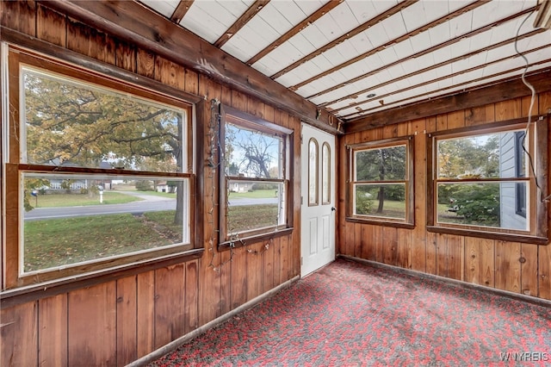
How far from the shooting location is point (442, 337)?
6.24 feet

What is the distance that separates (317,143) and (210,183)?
82.1 inches

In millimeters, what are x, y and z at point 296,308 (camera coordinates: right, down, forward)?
(230, 1366, 2389)

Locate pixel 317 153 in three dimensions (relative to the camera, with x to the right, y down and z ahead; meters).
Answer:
(0.68, -0.48, 3.56)

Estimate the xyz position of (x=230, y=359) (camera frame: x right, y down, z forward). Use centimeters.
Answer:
(-34, 134, 167)

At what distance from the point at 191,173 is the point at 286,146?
55.5 inches

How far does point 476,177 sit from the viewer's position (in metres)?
2.82

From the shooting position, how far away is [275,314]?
89.4 inches

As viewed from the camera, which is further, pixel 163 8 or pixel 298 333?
pixel 298 333

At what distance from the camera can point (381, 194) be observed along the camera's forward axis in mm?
3664

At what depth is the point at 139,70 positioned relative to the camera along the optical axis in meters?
1.60

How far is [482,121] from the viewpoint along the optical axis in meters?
2.74

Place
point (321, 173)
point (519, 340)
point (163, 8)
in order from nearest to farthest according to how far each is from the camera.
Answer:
point (163, 8) < point (519, 340) < point (321, 173)

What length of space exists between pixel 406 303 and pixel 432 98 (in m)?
2.62

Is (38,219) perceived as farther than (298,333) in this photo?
No

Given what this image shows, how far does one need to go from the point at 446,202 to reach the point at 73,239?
13.2 feet

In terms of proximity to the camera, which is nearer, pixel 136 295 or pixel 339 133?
pixel 136 295

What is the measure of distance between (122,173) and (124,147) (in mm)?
192

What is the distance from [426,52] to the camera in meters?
1.92

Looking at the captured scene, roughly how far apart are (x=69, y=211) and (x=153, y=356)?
1.22 meters

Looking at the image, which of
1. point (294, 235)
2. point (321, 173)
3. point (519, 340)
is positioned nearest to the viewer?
point (519, 340)

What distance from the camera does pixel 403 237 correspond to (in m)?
3.38

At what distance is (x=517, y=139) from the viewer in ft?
8.52
